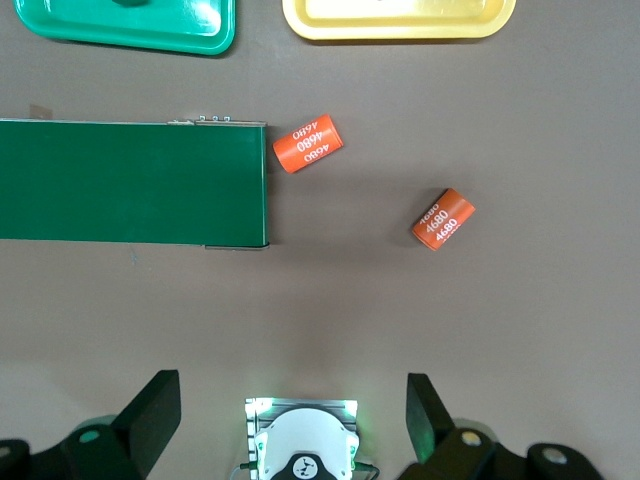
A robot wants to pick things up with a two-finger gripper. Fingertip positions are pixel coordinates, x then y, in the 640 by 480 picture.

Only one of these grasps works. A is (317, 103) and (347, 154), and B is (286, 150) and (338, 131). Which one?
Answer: A

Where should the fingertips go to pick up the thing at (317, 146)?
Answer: [[295, 120], [319, 165]]

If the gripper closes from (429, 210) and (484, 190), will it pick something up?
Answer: No

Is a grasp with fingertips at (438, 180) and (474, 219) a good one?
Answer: Yes

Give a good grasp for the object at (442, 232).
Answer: [[422, 195], [460, 235]]

